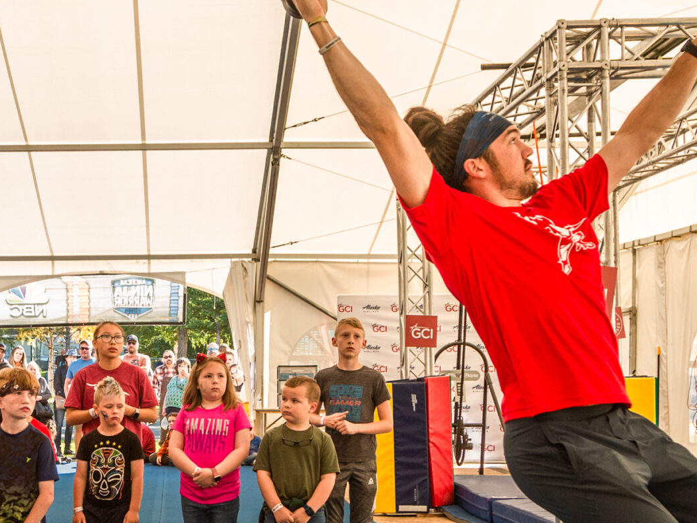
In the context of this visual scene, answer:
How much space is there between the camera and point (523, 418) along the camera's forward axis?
220cm

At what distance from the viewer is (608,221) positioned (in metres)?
8.66

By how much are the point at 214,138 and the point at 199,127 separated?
280 millimetres

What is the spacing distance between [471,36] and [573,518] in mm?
9335

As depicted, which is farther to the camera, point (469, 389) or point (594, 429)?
point (469, 389)

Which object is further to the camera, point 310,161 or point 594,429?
point 310,161

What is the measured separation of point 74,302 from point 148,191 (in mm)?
3023

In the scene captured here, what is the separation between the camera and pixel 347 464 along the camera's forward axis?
4.86 metres

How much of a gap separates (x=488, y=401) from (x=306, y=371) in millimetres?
3130

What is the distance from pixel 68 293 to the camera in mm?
14283

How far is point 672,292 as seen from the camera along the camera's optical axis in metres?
12.8

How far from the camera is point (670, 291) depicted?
12.8m

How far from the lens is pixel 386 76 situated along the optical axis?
11252mm

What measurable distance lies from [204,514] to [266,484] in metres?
0.37

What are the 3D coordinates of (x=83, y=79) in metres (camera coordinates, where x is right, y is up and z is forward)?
(-3.28, 2.25, 10.72)

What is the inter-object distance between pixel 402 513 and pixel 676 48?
5171 millimetres

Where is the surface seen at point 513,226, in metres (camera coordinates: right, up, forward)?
(0.37, 0.07, 2.19)

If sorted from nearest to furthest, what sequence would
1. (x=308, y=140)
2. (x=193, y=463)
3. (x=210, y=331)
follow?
1. (x=193, y=463)
2. (x=308, y=140)
3. (x=210, y=331)

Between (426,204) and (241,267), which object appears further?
(241,267)

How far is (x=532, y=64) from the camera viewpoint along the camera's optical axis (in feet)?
30.3

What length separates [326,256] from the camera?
45.7ft

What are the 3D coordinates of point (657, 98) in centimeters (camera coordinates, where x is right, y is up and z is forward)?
(74, 39, 244)

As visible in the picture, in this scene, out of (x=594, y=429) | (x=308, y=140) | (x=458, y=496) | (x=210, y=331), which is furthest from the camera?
(x=210, y=331)
